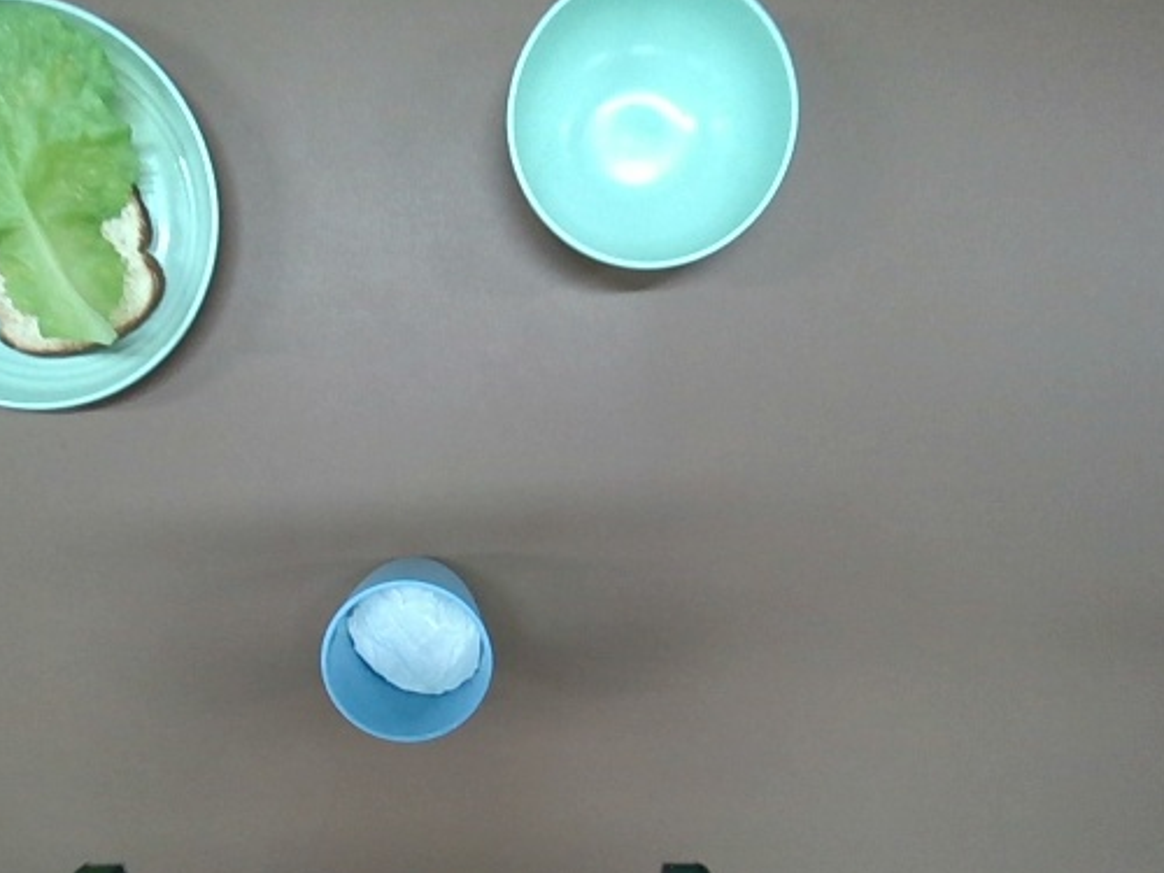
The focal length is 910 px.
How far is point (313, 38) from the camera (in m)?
0.46
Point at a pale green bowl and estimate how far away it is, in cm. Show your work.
Pixel: (657, 89)
Endpoints: (508, 122), (797, 122)
Size in the image = 797 - 508 = 289 px
True size: about 13.4 cm
Depth = focal length * true size / size in the image = 910 * 13.4 / 289 = 42.2 cm
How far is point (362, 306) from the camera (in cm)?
48.3
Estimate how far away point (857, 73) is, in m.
0.46
